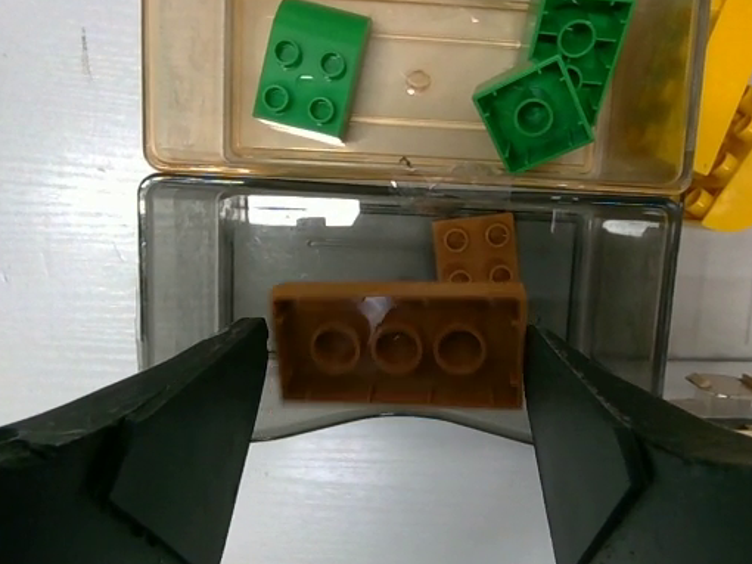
**Is the orange-brown lego seen at <357, 341> thinner than 1.9 cm in width? Return a boolean.**
false

**Which way, closer to the camera or farther from it, must the orange-brown lego seen at <357, 341> be carried to arrive at the green brick seen at <317, 42>?**
farther

**Which direction in the image, down or up, should the orange-brown lego seen at <357, 341> be moved toward the green brick seen at <317, 42>?**
up

